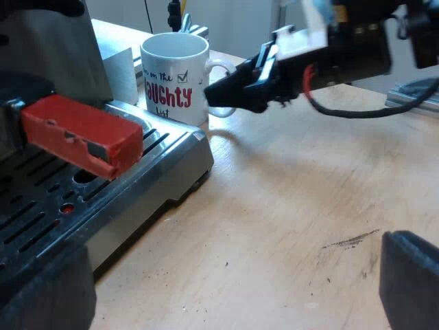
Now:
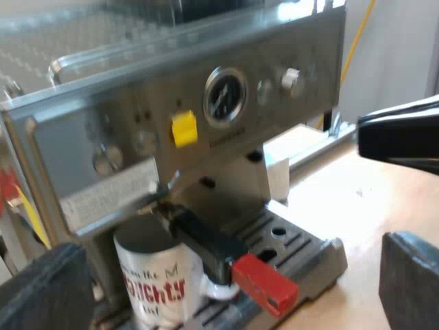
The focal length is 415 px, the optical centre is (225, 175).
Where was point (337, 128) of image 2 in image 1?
[187, 28]
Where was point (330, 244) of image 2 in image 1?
[192, 135]
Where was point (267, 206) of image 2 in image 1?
[109, 105]
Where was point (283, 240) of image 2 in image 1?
hidden
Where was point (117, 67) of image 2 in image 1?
out of view
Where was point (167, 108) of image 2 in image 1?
out of view
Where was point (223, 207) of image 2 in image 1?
hidden
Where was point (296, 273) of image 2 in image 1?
[153, 171]
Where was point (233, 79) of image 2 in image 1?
out of view
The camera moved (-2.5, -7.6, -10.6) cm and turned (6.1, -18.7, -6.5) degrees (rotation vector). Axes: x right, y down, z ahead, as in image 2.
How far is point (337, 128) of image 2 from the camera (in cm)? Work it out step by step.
In image 1: (187, 28)
Lens distortion: small
Corrected for the turn = (187, 28) rotated by (-6.1, 18.7, 6.5) degrees = (338, 77)
Disparity in y = 77 - 128 = -51 px
Pixels from centre = 77 - 175 = -98 px
Depth = (focal length * move down - pixels from centre * move ahead) / disparity = (415 * (-7.6) - (-98) * (-10.6)) / (-51) = (-3154 - 1038.8) / (-51) = -4192.8 / (-51) = 82.2 cm
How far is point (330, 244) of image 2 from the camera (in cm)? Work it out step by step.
In image 1: (192, 135)
Lens distortion: small
Corrected for the turn = (192, 135) rotated by (-6.1, 18.7, 6.5) degrees = (332, 183)
Disparity in y = 183 - 244 = -61 px
Pixels from centre = 183 - 175 = 8 px
Depth = (focal length * move down - pixels from centre * move ahead) / disparity = (415 * (-7.6) - 8 * (-10.6)) / (-61) = (-3154 - (-84.8)) / (-61) = -3069.2 / (-61) = 50.3 cm
